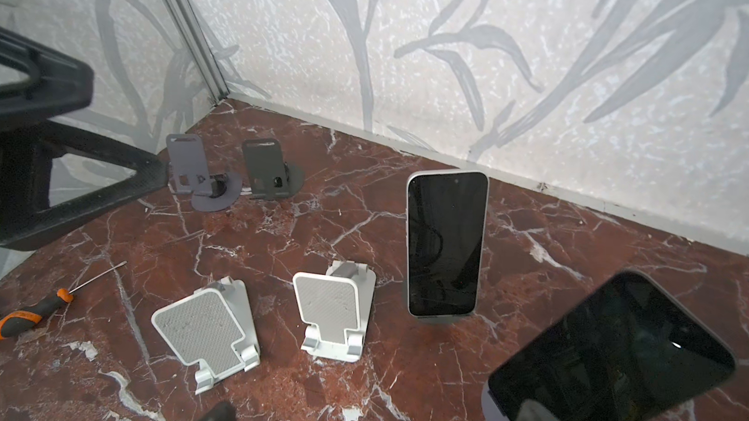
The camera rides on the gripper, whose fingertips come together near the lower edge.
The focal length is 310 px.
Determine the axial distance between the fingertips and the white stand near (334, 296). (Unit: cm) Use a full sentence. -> The gripper's remaining advance to be level with the white stand near (334, 296) is 18.5 centimeters.
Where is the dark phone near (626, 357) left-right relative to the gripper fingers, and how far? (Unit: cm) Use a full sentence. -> To line the gripper up with the dark phone near (626, 357), it needs to move 16.2 centimeters right.
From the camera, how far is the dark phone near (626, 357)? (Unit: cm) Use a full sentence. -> Along the camera's viewing axis, the dark phone near (626, 357) is 20.1 centimeters out.
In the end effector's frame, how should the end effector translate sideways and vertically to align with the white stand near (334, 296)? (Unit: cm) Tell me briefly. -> It's 4.2 centimeters left and 9.4 centimeters down.
